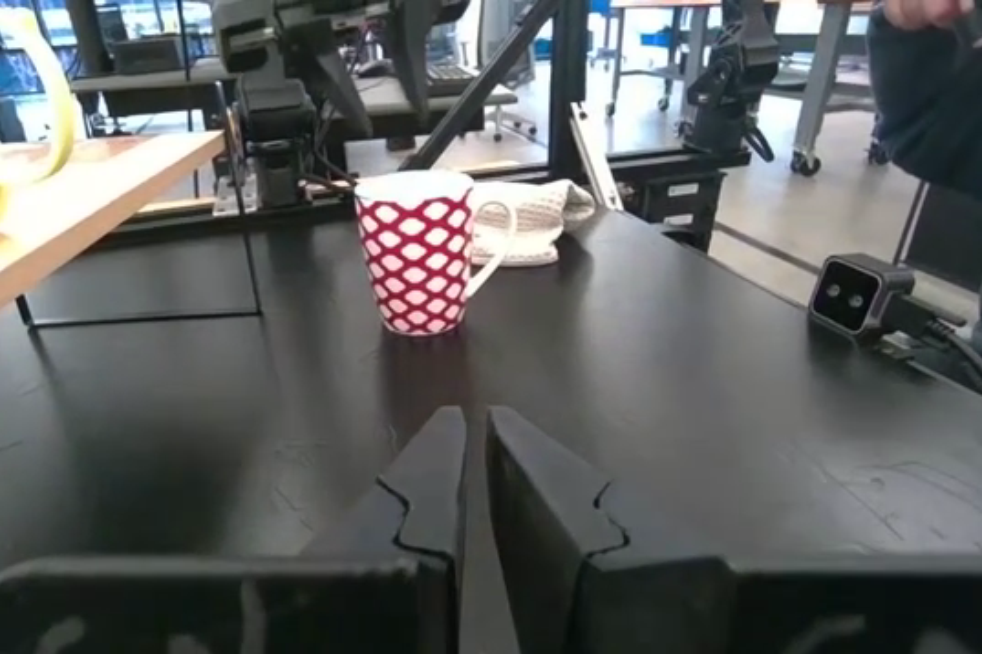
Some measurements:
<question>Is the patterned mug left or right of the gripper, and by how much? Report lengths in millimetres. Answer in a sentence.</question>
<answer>The left/right displacement of the patterned mug relative to the tool tip is 13 mm left.</answer>
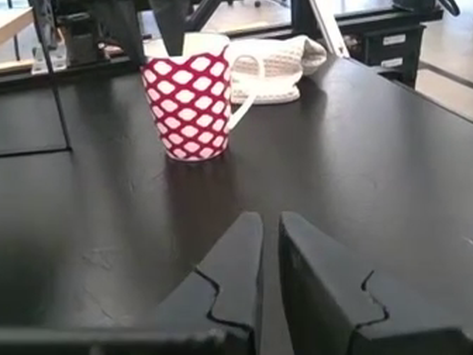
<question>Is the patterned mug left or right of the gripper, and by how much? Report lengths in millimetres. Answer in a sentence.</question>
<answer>The left/right displacement of the patterned mug relative to the tool tip is 48 mm left.</answer>
